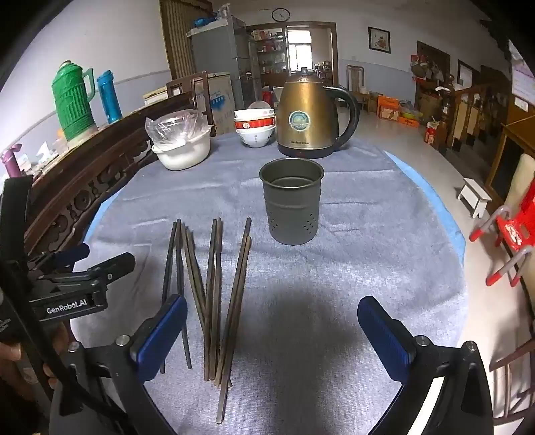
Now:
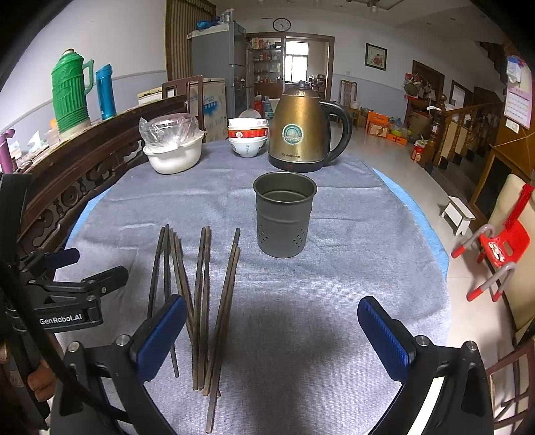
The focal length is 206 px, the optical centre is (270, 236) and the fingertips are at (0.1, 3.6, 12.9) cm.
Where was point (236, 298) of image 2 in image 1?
[248, 287]
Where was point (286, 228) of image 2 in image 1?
[295, 214]
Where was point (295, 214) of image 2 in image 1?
[303, 200]
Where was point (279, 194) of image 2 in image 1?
[286, 181]
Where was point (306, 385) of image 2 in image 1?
[318, 375]
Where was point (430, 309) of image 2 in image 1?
[447, 294]
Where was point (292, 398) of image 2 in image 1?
[303, 389]
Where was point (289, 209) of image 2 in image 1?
[297, 195]
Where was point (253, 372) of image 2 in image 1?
[264, 362]
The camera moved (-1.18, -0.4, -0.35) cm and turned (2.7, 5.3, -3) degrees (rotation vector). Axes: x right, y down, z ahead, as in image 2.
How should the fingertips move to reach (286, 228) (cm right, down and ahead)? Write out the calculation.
In image 1: (295, 214)
Lens distortion: small
With the camera's turn undone = (295, 214) rotated by (-2.7, -5.3, 3) degrees = (277, 225)
Shift in x = 277 - 286 = -9 px, too small to triangulate
Estimated depth ≈ 25.9 cm
Right of the camera = (x - centre x) * depth / focal length = (286 - 270) * 25.9 / 206 = 2.0 cm
Down from the camera = (y - centre y) * depth / focal length = (228 - 236) * 25.9 / 206 = -1.0 cm
From the fingertips = (right, down, depth) - fingertips = (2.0, -1.0, 25.9) - (0.1, 3.6, 12.9) = (1.9, -4.6, 13.0) cm
If I closed now, would that point be between the fingertips? no
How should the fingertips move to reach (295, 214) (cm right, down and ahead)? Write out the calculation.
In image 1: (303, 200)
Lens distortion: too large to triangulate
Estimated depth ≈ 24.6 cm
Right of the camera ≈ 2.9 cm
Down from the camera ≈ -2.5 cm
From the fingertips = (right, down, depth) - fingertips = (2.9, -2.5, 24.6) - (0.1, 3.6, 12.9) = (2.8, -6.1, 11.7) cm
If I closed now, would that point be between the fingertips? no
